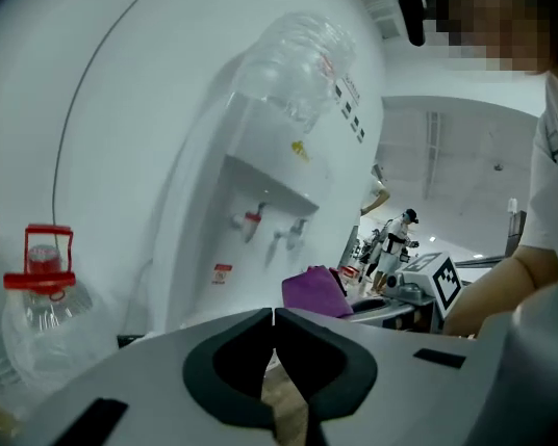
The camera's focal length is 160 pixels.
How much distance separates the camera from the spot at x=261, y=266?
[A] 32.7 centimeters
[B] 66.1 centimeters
A
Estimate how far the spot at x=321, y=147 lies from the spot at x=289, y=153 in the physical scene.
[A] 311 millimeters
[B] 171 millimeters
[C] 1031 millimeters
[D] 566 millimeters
D
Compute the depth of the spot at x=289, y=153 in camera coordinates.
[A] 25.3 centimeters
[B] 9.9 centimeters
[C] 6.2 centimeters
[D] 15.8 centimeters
A
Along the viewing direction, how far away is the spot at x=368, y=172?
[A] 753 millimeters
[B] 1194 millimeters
B
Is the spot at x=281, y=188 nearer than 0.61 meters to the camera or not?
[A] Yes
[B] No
A
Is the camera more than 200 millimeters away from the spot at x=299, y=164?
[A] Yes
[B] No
A
